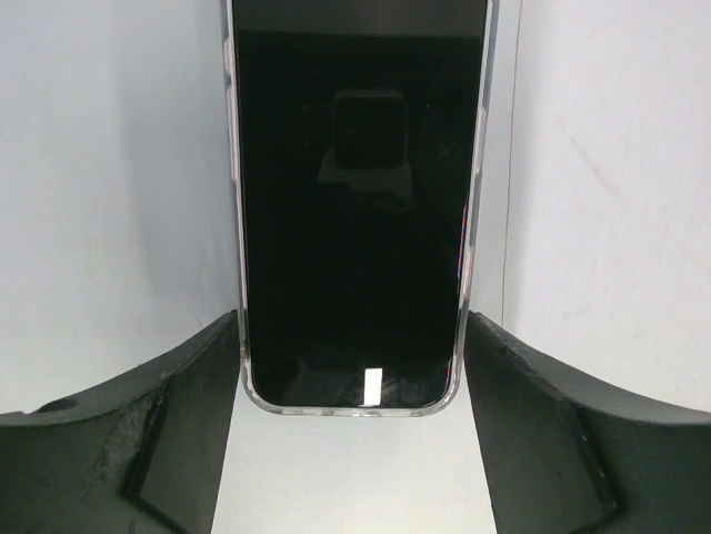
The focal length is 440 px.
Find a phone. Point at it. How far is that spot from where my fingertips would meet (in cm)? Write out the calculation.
Where the fingertips would meet: at (353, 322), depth ≈ 14.9 cm
Phone: at (359, 114), depth ≈ 12.4 cm
Forward = object depth - fingertip depth = 12.4 - 14.9 = -2.5 cm
Right of the fingertips ≈ 0.2 cm
Down from the fingertips ≈ -6.2 cm
Straight-line distance = sqrt(forward^2 + right^2 + down^2) = sqrt((-2.5)^2 + 0.2^2 + (-6.2)^2) = 6.7 cm
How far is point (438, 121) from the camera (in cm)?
12.5
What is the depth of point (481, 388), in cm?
12.7
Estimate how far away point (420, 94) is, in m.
0.123
